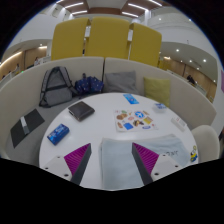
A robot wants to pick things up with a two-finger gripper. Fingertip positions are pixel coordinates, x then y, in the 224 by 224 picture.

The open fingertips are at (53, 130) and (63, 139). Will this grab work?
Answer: Yes

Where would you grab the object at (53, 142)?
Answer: [[49, 132], [61, 144]]

